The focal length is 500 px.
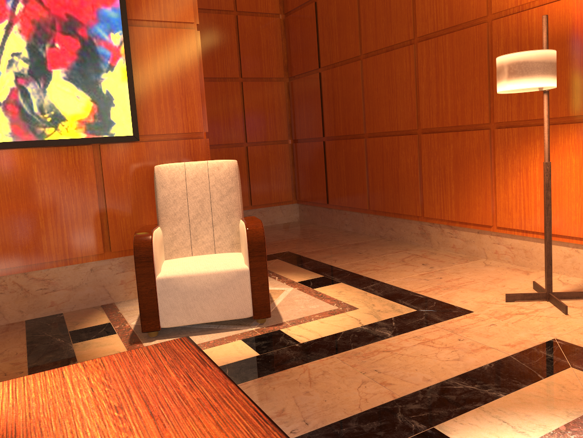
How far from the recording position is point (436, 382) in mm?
2123

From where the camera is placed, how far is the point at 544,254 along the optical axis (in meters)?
3.65

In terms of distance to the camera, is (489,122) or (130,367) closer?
(130,367)

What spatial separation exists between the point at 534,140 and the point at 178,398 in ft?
10.8

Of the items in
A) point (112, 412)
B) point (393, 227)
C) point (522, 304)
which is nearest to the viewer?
point (112, 412)

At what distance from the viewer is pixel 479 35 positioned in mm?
3866

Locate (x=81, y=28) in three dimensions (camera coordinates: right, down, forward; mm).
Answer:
(-1375, -1113, 3297)

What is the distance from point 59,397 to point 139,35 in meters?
2.97

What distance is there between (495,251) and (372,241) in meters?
1.37

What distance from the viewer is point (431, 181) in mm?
4492

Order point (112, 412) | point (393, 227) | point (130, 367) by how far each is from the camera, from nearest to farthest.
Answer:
point (112, 412)
point (130, 367)
point (393, 227)

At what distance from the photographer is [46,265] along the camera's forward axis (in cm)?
336

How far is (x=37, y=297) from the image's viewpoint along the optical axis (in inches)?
132

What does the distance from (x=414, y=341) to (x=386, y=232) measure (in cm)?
271

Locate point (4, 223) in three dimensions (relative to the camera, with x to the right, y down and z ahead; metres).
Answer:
(-1.83, 0.16, 3.21)

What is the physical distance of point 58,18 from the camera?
10.6 feet

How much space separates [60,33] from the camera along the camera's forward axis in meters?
3.24

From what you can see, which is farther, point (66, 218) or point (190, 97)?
point (190, 97)

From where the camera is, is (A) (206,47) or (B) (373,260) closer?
(B) (373,260)

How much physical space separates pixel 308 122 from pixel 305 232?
1380mm

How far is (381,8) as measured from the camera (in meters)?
4.82

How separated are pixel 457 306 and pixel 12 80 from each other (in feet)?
10.0

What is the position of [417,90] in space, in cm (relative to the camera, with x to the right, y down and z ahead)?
(114, -97, 455)
